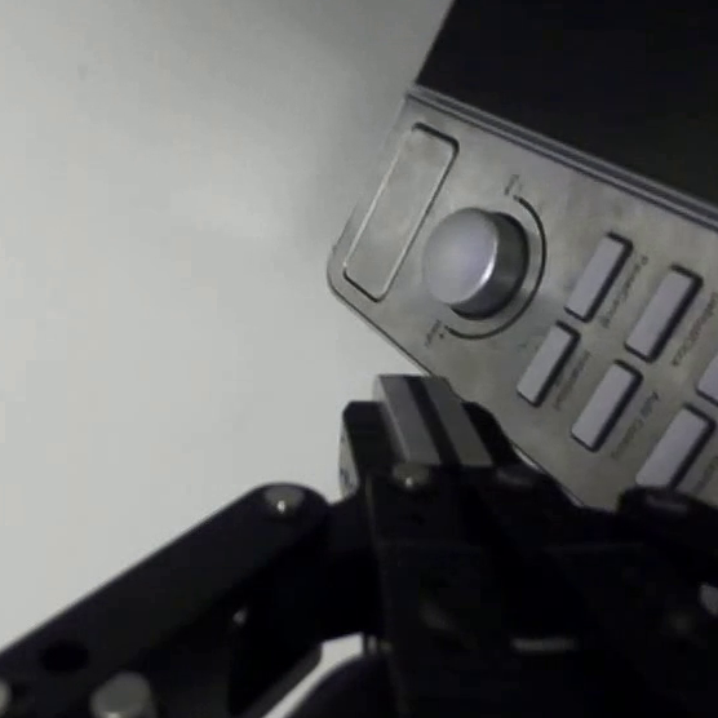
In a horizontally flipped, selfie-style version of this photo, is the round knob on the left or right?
left
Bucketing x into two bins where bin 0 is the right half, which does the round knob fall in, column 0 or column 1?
column 0
